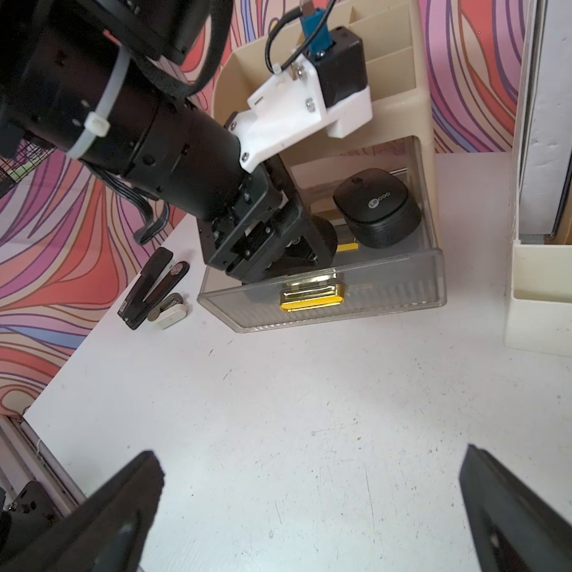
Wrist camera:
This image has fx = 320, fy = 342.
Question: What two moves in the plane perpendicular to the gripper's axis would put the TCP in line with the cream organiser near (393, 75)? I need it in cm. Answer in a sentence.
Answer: Aligning the claw with the cream organiser near (393, 75) in the gripper's own frame takes 6.5 centimeters right and 11.6 centimeters up.

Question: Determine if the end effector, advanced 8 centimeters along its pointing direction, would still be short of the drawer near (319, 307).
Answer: Yes

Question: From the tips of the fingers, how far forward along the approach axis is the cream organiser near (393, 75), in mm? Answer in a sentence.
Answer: The gripper's remaining advance to be level with the cream organiser near (393, 75) is 262 millimeters.

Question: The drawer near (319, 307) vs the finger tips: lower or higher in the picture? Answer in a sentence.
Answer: The drawer near (319, 307) is higher in the picture.

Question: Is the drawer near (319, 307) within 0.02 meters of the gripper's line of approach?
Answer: No

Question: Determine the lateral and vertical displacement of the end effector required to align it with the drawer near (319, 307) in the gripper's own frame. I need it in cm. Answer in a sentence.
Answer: To center the drawer near (319, 307) on the tool axis, the gripper moves 0.1 centimeters right and 4.5 centimeters down.

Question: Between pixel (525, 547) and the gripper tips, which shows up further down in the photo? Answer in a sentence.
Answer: In the photo, pixel (525, 547) appears further down.

